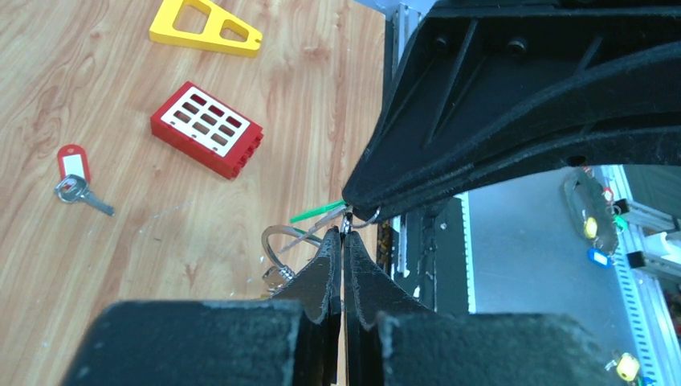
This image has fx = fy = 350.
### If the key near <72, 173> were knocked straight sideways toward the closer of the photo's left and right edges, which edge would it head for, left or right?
Left

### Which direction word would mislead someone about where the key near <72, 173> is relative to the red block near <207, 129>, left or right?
Right

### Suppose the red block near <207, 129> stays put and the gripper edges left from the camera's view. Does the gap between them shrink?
Yes

